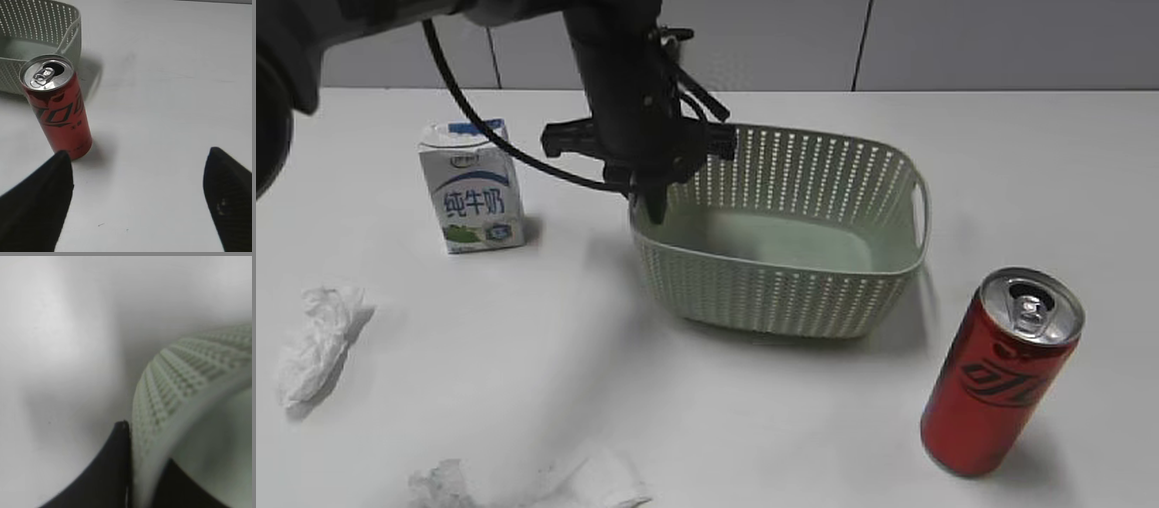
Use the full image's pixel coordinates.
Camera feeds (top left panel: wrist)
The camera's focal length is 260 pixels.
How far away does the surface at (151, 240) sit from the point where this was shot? I'd estimate 29.6 cm.
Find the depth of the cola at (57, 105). 26.7 cm, roughly.
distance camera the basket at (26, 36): Roughly 50.0 cm from the viewpoint.
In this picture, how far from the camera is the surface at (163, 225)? Somewhere near 30.5 cm.
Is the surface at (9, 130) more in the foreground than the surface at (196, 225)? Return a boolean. False
